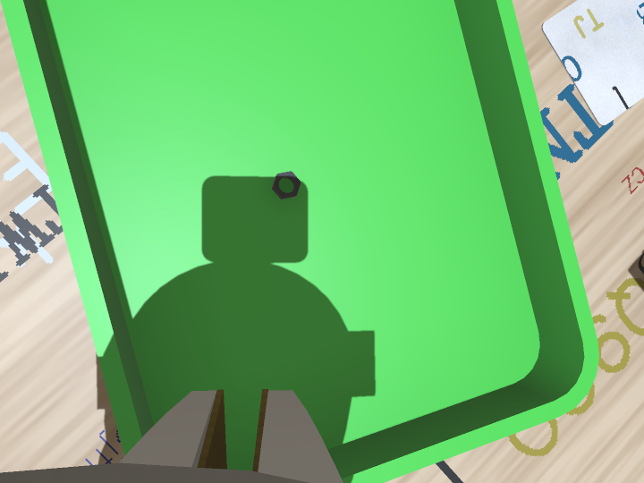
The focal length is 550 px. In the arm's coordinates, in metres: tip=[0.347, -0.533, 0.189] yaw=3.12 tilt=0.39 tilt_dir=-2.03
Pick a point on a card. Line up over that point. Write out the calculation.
Card: at (602, 53)
Where the gripper would land: (223, 341)
Gap right in the image ≈ 0.168 m
Gap up in the image ≈ 0.125 m
Image right, in the arm's axes = (cos(yaw), sin(yaw)) = (cos(3.12), sin(3.12)) = (-1.000, 0.022)
Image up, in the arm's axes = (-sin(yaw), cos(yaw)) = (-0.022, -1.000)
Move = gap right · image right + gap up · image up = 0.168 · (-1.000, 0.022) + 0.125 · (-0.022, -1.000) = (-0.171, -0.121) m
Goal = tip + move = (0.347, -0.533) + (-0.171, -0.121) = (0.176, -0.654) m
Distance to move = √((-0.171)² + (-0.121)²) = 0.209 m
Lined up before the move (within 0.02 m)? 0.209 ≥ 0.02, so no
